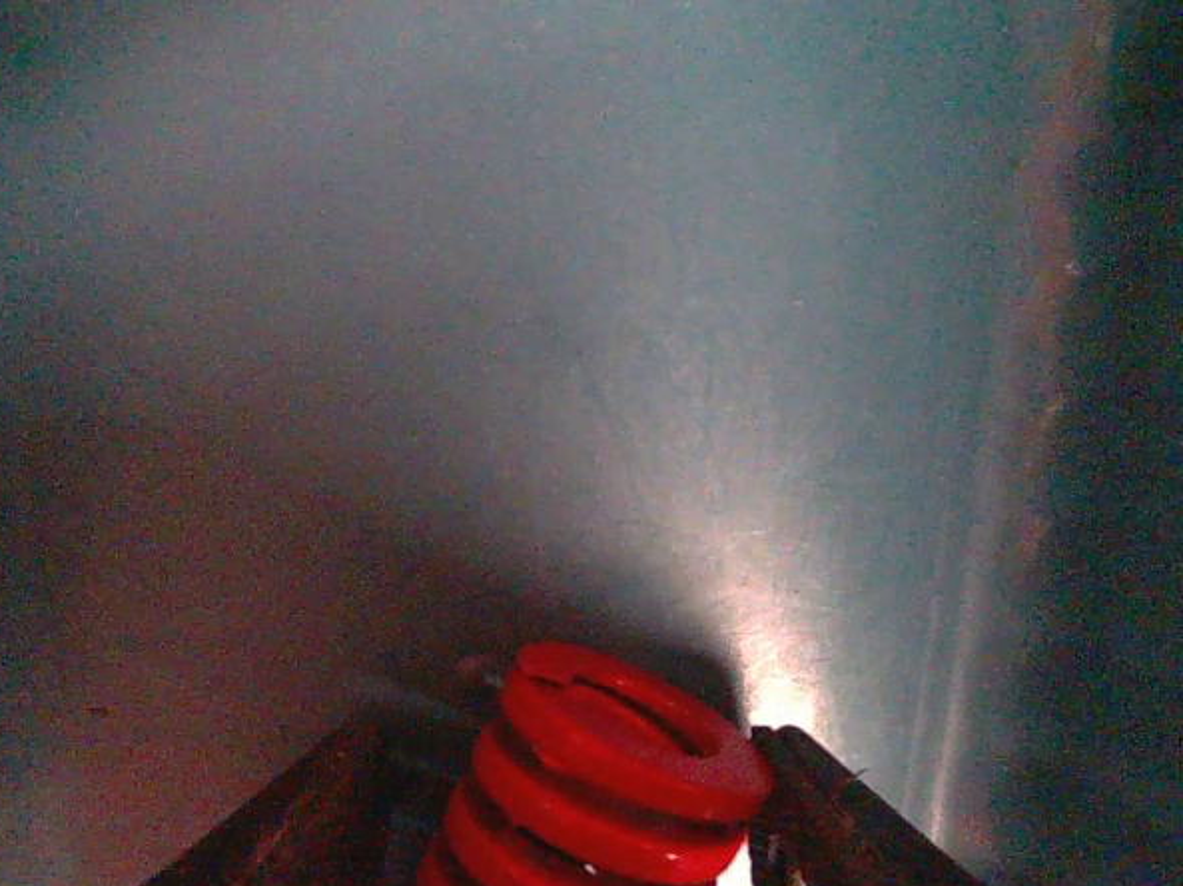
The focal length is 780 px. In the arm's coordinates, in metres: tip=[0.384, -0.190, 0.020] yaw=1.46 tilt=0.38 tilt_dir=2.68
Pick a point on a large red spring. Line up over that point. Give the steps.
Large red spring: at (587, 839)
Spot straight below the gripper: (563, 762)
Error right in the image ~ -0.001 m
Error up in the image ~ 0.004 m
Image right, in the arm's axes = (cos(yaw), sin(yaw)) = (cos(1.46), sin(1.46)) = (0.111, 0.994)
Image up, in the arm's axes = (-sin(yaw), cos(yaw)) = (-0.994, 0.111)
Move = error right * image right + error up * image up = -0.001 * (0.111, 0.994) + 0.004 * (-0.994, 0.111) = (-0.004, -0.001) m
Target = tip + move = (0.384, -0.190) + (-0.004, -0.001) = (0.380, -0.191) m
Length of the move = sqrt((-0.004)**2 + (-0.001)**2) = 0.004 m
Lined up already (within 0.02 m)? 0.004 < 0.02, so yes
